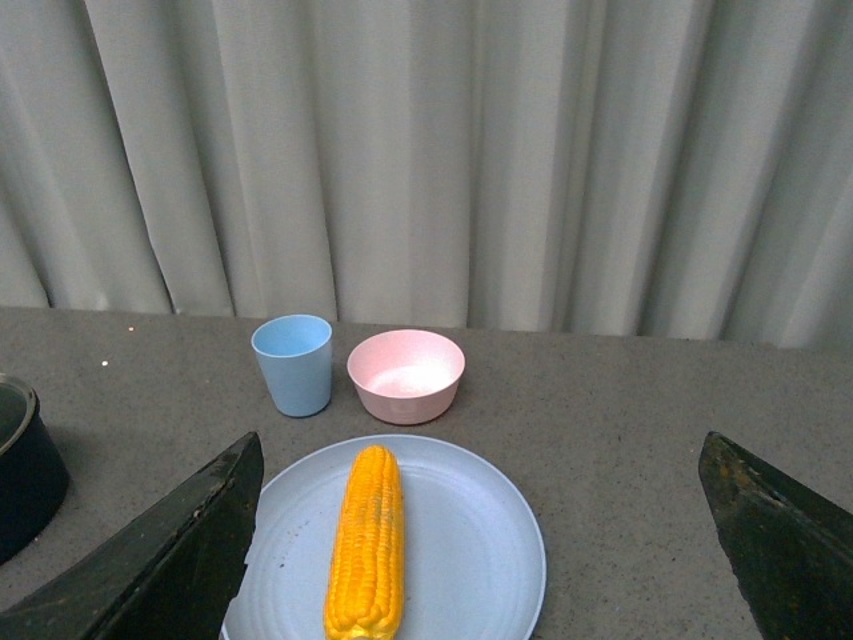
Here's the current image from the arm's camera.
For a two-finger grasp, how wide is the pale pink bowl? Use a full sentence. To fit around the pale pink bowl, the fingers should spread 11.2 centimetres.
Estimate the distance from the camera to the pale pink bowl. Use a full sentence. The pale pink bowl has a depth from the camera of 59.0 centimetres.
